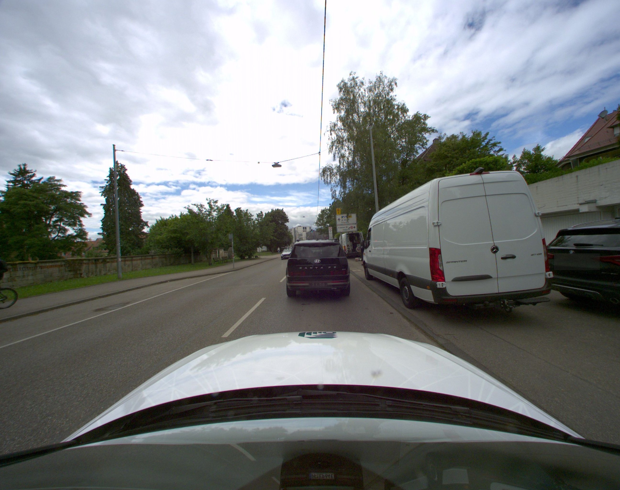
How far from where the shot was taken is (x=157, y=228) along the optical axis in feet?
95.0

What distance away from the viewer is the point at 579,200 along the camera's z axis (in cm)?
811

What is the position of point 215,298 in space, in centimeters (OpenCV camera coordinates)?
(-308, 169, 724)

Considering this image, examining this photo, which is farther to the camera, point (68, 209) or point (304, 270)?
point (68, 209)

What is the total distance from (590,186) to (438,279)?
8414mm

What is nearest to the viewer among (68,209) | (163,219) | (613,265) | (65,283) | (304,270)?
(613,265)

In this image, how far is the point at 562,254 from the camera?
4440 mm

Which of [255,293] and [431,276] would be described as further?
[255,293]

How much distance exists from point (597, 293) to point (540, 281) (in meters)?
0.90

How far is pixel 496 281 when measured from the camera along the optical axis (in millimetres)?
3900

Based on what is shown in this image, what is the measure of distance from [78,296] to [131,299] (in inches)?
109

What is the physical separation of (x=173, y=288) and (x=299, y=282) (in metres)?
7.88

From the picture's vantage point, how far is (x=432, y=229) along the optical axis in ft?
13.2

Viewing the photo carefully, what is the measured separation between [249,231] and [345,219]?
1499 centimetres

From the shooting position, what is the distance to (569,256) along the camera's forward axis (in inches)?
171

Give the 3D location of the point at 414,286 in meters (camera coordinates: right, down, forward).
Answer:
(2.07, 0.87, 4.80)

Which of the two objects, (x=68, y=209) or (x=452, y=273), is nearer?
(x=452, y=273)

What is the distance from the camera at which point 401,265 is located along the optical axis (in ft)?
17.7

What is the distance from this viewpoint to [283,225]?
6022 cm

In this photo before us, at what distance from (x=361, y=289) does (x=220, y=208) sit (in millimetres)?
18956

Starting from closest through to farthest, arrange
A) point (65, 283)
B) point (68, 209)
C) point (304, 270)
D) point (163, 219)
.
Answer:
point (304, 270) < point (65, 283) < point (163, 219) < point (68, 209)

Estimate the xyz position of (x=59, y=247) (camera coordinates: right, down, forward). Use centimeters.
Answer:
(-4498, 76, 4095)

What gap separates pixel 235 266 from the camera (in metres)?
22.5
